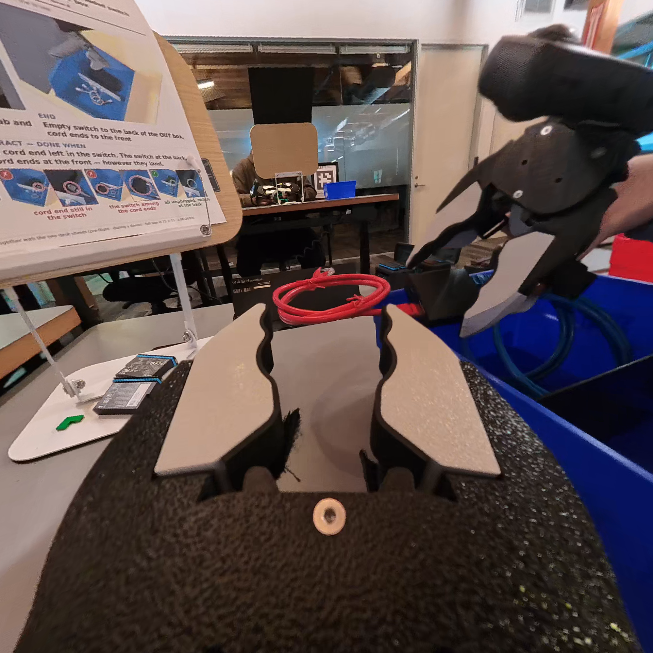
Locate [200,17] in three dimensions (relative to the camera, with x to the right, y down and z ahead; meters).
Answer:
(-1.237, -3.033, 2.690)

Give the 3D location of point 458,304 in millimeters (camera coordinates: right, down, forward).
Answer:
(116, -19, 240)

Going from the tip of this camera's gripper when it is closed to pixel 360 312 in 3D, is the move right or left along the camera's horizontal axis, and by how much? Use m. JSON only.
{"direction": "right", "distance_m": 0.028}

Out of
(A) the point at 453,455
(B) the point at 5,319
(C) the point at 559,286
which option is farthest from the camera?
(B) the point at 5,319

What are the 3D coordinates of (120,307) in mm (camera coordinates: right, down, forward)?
(-2039, -184, 2717)

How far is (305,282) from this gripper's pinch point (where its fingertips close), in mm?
164

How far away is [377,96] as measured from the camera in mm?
3388

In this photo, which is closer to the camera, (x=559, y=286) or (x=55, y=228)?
(x=559, y=286)

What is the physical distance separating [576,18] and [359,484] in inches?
237.28

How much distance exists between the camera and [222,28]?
2.758 metres

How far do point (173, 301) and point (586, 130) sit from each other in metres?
2.518

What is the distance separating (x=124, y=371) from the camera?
324 mm

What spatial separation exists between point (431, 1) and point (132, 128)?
15.143ft

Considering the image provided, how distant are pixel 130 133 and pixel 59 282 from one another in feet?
1.227

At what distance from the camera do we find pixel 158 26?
2645 millimetres

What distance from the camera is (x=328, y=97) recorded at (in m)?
3.294

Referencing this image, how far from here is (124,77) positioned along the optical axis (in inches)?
11.11

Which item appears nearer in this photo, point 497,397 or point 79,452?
point 497,397

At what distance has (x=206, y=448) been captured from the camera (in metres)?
0.064

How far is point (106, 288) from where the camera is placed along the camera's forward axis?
71.55 inches

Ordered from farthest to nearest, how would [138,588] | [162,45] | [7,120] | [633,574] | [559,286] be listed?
[162,45] → [7,120] → [559,286] → [633,574] → [138,588]

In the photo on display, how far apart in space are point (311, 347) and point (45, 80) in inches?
14.26

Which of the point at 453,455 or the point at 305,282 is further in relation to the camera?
the point at 305,282

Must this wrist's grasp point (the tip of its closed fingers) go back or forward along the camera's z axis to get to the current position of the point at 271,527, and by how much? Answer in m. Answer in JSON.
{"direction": "back", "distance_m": 0.096}

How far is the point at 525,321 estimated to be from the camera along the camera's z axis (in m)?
0.322

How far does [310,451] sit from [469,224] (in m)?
0.234

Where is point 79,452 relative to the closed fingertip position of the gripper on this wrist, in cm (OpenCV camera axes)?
(-22.4, 12.4, 10.5)
